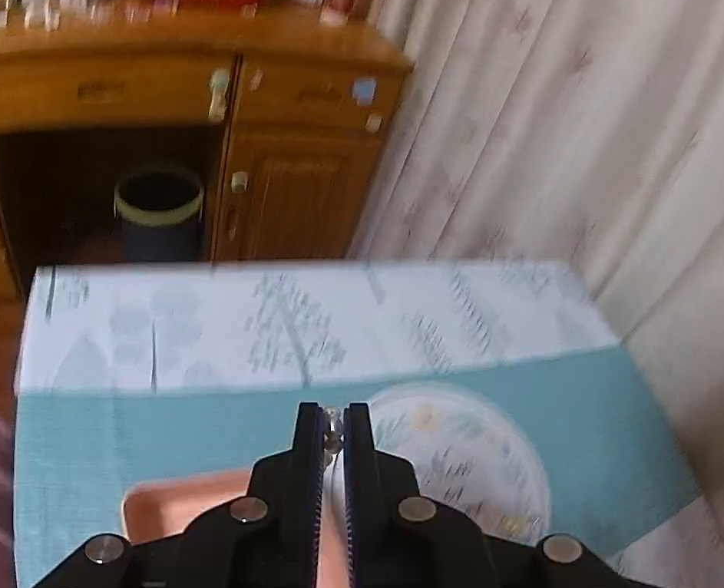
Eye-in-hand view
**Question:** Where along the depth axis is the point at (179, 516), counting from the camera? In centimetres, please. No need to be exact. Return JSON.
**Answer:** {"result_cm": 29}

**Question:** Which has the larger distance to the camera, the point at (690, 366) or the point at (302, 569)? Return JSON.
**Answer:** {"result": "point at (690, 366)"}

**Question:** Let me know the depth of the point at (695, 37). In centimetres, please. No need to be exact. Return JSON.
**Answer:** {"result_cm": 41}

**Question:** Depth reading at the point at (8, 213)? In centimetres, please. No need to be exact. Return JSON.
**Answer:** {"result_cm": 84}

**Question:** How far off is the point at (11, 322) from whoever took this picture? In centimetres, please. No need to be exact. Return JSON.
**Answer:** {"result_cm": 96}

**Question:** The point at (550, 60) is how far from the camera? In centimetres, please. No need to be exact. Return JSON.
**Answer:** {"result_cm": 61}

